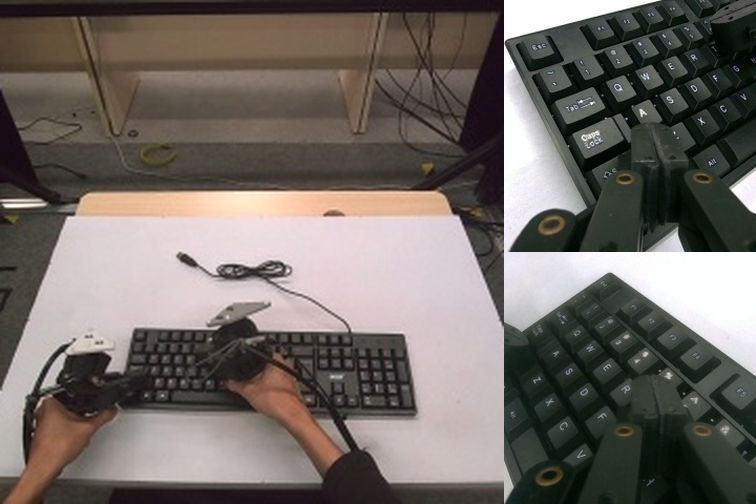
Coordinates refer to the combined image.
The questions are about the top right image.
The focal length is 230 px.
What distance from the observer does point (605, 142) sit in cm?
11.0

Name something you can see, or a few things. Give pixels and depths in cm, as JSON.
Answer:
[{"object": "keyboard", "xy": [682, 79], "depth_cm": 13.8}]

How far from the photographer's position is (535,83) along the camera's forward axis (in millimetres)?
120

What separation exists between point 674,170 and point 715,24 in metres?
0.107

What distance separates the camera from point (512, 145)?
119 mm

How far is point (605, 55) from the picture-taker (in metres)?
0.131

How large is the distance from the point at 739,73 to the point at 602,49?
0.090 meters

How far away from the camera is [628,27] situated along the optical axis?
141 millimetres

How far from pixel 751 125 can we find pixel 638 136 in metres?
0.083

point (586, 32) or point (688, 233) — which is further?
point (586, 32)

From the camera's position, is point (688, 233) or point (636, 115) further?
point (636, 115)

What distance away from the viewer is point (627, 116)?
122 millimetres

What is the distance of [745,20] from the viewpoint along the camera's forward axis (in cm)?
13.0

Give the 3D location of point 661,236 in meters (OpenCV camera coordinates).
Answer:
(0.013, 0.044, 0.090)

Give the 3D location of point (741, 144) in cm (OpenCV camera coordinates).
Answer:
(6.4, 1.0, 12.9)

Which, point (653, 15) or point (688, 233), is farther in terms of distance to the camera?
point (653, 15)

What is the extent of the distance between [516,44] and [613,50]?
54 mm

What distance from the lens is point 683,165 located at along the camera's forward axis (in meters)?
0.074
